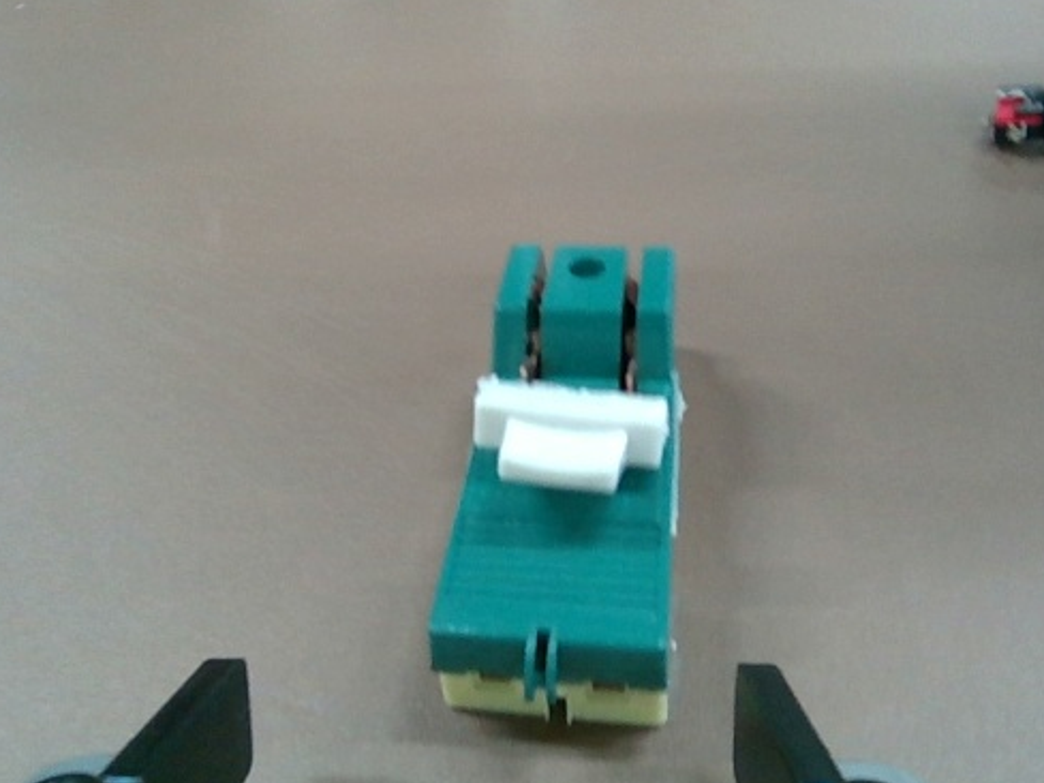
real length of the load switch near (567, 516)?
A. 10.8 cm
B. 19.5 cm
A. 10.8 cm
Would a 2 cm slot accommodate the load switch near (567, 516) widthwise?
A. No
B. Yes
A. No
